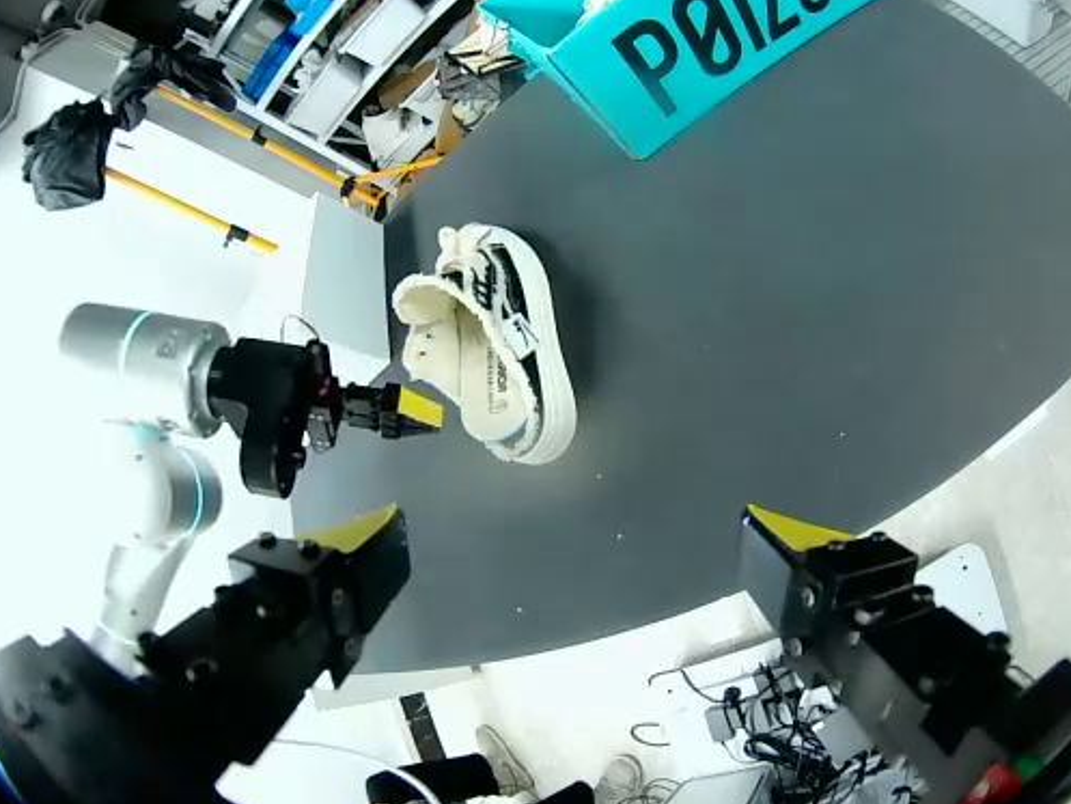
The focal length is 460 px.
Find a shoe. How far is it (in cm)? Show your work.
Pixel: (488, 352)
Endpoints: (404, 365), (556, 332)
Size in the image = sqrt((556 - 404)^2 + (365 - 332)^2) = 156 px
True size: about 13.5 cm
Distance = focal length * true size / size in the image = 460 * 13.5 / 156 = 39.8 cm
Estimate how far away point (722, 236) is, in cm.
34.5
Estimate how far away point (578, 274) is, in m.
0.422
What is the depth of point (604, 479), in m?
0.347
